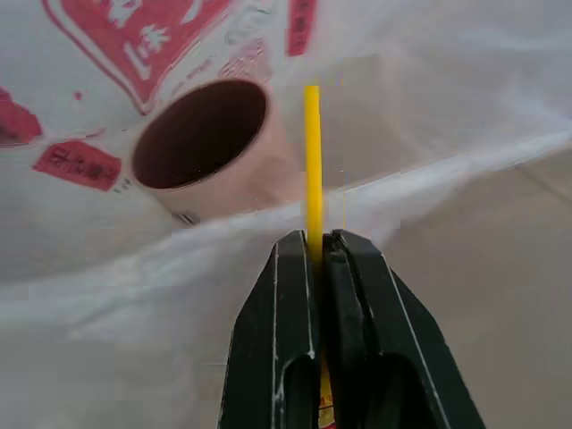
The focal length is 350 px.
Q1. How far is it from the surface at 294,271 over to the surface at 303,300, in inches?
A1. Around 0.3 in, point to point.

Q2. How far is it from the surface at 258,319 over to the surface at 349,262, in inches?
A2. Around 0.9 in, point to point.

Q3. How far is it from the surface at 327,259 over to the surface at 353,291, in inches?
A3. Around 0.5 in, point to point.

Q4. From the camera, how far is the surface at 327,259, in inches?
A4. The camera is 3.1 in from the surface at 327,259.

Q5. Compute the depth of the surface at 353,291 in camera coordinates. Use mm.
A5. It's 68 mm away.

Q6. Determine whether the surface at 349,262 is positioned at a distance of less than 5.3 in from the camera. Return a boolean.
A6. True

